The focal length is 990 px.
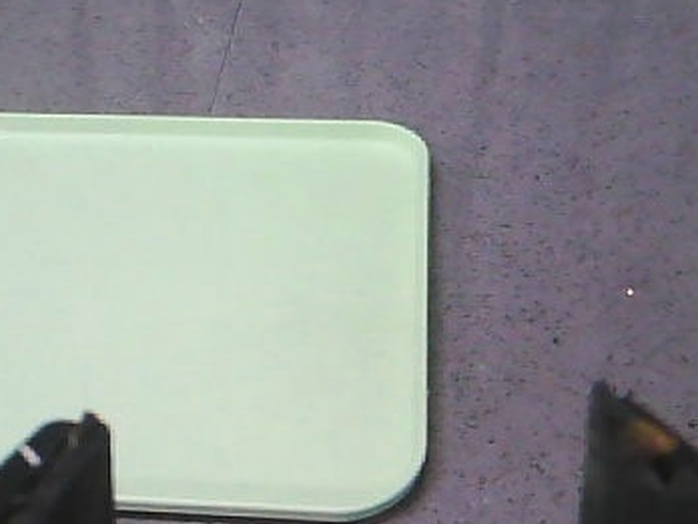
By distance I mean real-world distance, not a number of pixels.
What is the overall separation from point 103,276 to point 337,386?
5.27 inches

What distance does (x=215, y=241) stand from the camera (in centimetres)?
50.0

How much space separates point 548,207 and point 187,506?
253mm

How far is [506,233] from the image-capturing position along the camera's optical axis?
1.672ft

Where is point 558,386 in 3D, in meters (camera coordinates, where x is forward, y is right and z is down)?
(0.430, 0.090, 0.053)

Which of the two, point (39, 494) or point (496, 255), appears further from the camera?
point (496, 255)

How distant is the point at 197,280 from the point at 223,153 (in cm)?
10.7

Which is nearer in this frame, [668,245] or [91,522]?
[91,522]

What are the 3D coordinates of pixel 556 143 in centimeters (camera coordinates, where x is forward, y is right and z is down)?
(57.1, 12.0, -6.8)

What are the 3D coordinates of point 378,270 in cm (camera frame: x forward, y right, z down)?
(48.5, 1.4, 0.4)

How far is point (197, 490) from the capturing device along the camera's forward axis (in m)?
0.39

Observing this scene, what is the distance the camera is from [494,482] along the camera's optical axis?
0.39 m

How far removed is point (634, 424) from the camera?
106 mm

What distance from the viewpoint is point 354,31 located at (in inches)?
26.80

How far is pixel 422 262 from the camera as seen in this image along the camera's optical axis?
480 millimetres

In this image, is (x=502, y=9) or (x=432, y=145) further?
(x=502, y=9)

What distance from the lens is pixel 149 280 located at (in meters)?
0.48

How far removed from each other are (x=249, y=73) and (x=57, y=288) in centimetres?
22.8

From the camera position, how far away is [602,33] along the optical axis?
67.0cm

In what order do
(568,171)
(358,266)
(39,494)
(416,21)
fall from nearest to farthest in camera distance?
1. (39,494)
2. (358,266)
3. (568,171)
4. (416,21)

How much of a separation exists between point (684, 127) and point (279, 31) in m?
0.28

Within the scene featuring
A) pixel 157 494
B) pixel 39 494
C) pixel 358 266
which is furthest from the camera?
pixel 358 266

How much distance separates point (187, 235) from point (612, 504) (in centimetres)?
41.4
